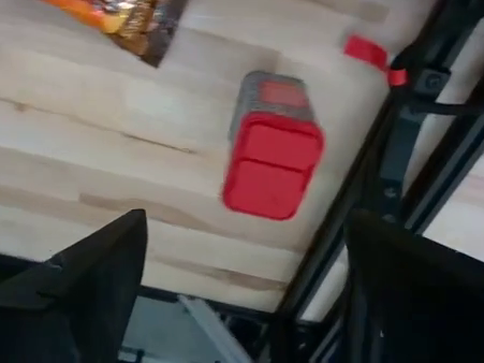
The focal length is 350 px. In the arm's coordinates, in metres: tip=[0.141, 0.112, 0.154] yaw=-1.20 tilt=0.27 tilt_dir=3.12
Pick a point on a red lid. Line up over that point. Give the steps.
Red lid: at (279, 143)
Spot straight below the gripper: (260, 101)
Offset right in the picture ≈ 0.011 m
Offset up in the picture ≈ -0.018 m
Picture right, in the arm's axes = (cos(yaw), sin(yaw)) = (cos(-1.20), sin(-1.20)) = (0.362, -0.932)
Picture up, in the arm's axes = (-sin(yaw), cos(yaw)) = (0.932, 0.362)
Move = offset right × picture right + offset up × picture up = 0.011 × (0.362, -0.932) + (-0.018) × (0.932, 0.362) = (-0.013, -0.017) m
New position = tip + move = (0.141, 0.112) + (-0.013, -0.017) = (0.128, 0.095) m
Length of the move = √((-0.013)² + (-0.017)²) = 0.021 m
Lined up before moving (within 0.02 m)? 0.021 ≥ 0.02, so no
